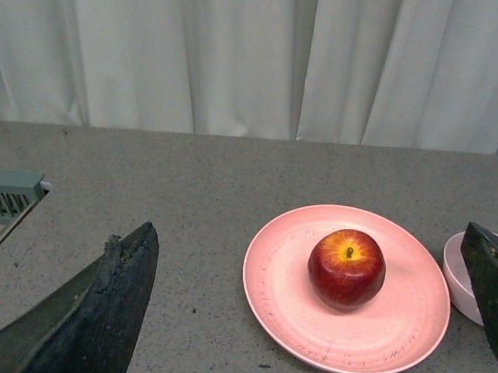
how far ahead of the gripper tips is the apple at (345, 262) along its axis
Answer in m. 0.190 m
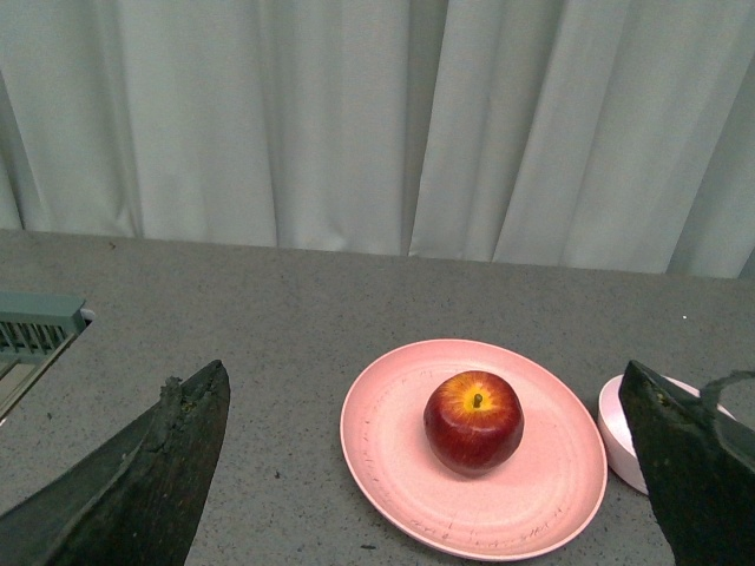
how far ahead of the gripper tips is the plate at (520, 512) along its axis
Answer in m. 0.154 m
